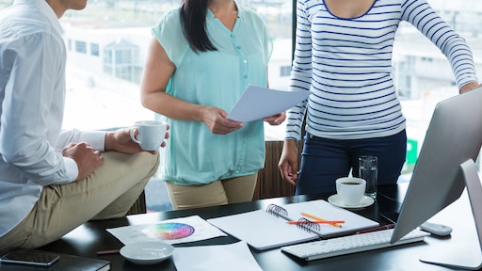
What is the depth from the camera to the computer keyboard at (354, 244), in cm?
151.3
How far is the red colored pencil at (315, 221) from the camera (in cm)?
167.0
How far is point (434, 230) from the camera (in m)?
1.62
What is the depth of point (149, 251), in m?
1.42
